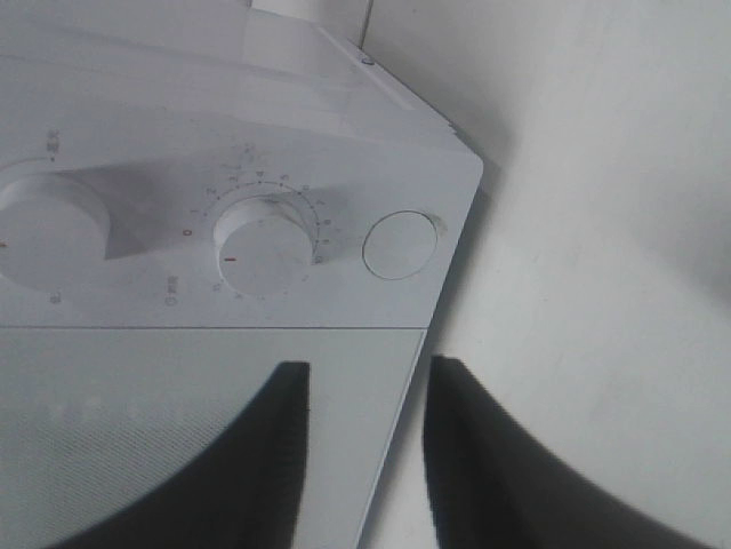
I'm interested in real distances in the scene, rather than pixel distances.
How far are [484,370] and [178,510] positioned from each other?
0.710 feet

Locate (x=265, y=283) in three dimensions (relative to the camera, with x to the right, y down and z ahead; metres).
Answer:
(-0.039, 0.012, 0.224)

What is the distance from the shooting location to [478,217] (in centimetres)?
28.1

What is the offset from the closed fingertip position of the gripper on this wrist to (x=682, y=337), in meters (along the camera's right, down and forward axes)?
(0.094, -0.006, 0.050)

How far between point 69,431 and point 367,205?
16.6cm

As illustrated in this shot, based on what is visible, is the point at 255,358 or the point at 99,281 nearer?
the point at 99,281

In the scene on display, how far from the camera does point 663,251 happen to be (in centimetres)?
18.0

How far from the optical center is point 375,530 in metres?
0.373

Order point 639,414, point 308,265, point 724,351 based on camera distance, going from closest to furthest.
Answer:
1. point 724,351
2. point 639,414
3. point 308,265

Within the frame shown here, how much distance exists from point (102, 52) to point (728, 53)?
22.6 cm

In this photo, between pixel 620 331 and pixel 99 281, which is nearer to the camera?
pixel 620 331

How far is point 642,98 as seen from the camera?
192 millimetres

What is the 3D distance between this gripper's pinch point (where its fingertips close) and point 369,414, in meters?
0.195

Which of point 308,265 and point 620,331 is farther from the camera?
point 308,265

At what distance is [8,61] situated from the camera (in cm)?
19.9

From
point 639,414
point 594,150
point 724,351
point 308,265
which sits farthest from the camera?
point 308,265

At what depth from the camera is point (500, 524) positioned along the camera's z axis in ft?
0.219

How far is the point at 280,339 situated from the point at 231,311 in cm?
2.9

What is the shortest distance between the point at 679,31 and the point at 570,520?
170mm

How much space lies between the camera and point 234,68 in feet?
0.904

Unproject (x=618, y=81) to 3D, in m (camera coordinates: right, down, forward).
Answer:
(0.089, -0.060, 0.203)

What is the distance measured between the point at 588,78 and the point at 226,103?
0.453 feet

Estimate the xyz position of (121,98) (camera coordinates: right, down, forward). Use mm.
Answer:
(-83, -52, 196)

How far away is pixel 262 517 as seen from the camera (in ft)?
0.228

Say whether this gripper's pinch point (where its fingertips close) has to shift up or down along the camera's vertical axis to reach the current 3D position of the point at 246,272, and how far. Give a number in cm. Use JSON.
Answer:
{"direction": "up", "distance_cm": 2.4}

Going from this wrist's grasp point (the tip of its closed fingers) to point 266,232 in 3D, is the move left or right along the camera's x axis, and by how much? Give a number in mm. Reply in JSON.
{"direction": "left", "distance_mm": 37}

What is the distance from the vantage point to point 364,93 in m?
0.301
